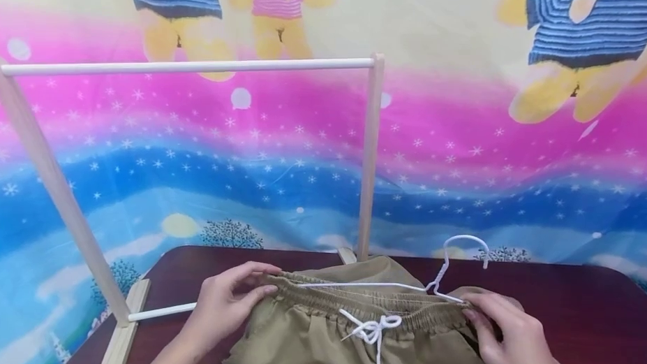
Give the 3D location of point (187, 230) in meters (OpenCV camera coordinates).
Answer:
(-0.308, 0.123, 0.746)

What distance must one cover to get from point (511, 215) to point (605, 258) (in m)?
0.236

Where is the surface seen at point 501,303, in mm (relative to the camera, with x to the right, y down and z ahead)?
(200, 152, 355)

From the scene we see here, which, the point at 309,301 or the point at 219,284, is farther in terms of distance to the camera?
the point at 309,301

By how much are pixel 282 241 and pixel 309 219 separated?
0.292 feet

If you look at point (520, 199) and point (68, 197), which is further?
point (520, 199)

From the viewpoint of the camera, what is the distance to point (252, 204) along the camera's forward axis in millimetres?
670

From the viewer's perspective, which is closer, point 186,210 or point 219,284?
point 219,284

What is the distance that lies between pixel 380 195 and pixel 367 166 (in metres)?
0.138

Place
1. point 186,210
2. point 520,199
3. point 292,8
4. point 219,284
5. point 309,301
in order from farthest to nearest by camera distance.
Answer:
point 186,210 > point 520,199 > point 292,8 > point 309,301 > point 219,284

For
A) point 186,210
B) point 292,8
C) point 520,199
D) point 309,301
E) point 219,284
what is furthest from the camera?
point 186,210

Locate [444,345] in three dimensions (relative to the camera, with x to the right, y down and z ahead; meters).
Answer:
(0.154, 0.232, 0.402)

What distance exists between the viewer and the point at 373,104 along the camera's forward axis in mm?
467

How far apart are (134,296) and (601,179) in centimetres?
89.8

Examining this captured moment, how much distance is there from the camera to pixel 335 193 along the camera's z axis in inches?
26.72

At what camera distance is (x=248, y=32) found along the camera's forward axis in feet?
1.809

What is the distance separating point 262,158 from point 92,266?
1.055 ft

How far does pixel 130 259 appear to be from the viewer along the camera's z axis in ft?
2.151

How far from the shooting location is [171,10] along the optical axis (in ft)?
1.630

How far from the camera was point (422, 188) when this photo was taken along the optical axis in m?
0.590

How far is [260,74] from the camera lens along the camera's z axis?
0.566 metres

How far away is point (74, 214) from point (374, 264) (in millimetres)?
469

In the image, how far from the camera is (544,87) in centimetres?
46.0
